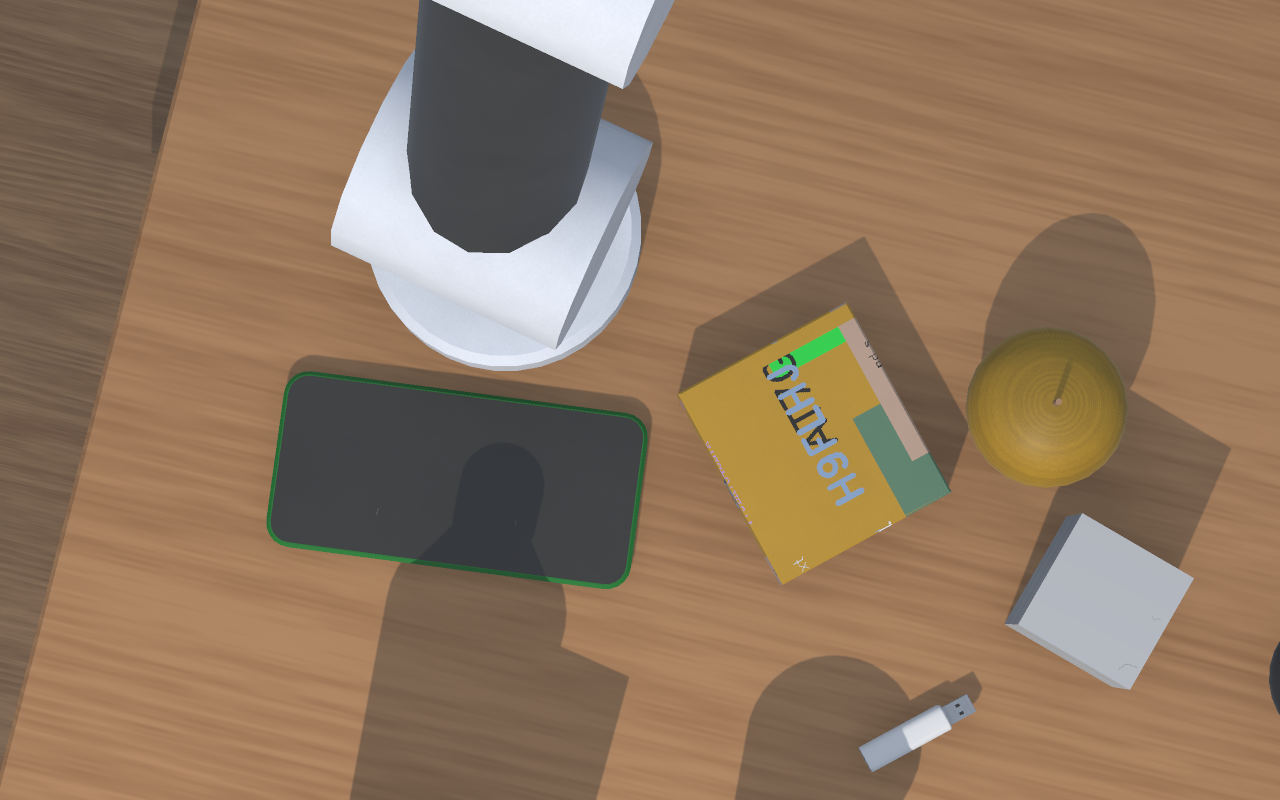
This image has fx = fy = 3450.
i need the depth for the phone near (457, 480)
Measure in metres. A rough figure will do. Tell me briefly. About 1.4 meters from the camera.
Estimate depth: the plug near (915, 732). Measure in metres. A rough figure will do. Tell me briefly. 1.4 meters or so.
Can you tell how far the box near (813, 443) is from the camera in metres? A rough figure will do. Tell me briefly. About 1.4 meters from the camera.
Which is closer to the camera if you compare the block near (1099, 601) and the point at (57, 217)? Tell me briefly. The nearer one is the block near (1099, 601).
Please tell me the depth of the point at (767, 482) as seen from the camera. Measure in metres. A rough figure will do. Tell me briefly. 1.4 meters or so.
